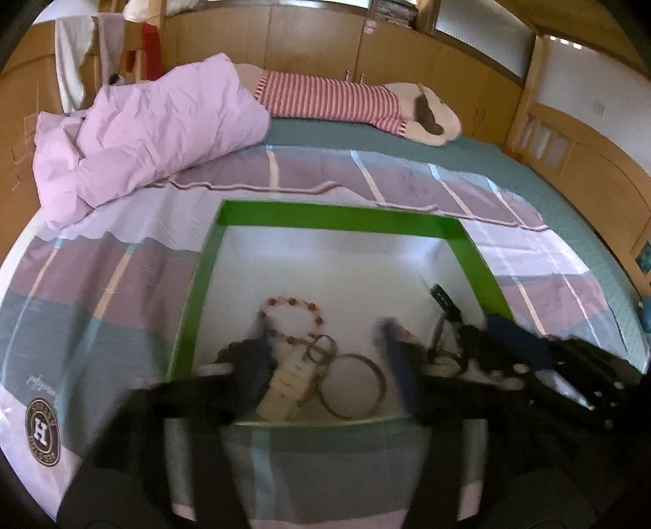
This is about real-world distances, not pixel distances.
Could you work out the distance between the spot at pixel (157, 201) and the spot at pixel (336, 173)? ~0.329 metres
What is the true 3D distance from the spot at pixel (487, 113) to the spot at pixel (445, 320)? Around 1.392 metres, point to point.
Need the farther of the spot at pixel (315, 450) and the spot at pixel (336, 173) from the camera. The spot at pixel (336, 173), by depth.
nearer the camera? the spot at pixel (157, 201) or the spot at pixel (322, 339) The spot at pixel (322, 339) is the nearer one.
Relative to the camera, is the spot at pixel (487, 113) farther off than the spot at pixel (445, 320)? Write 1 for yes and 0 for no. 1
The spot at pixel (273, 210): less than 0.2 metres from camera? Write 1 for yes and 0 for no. 0
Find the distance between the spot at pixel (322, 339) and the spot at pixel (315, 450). It comes to 0.101 metres.
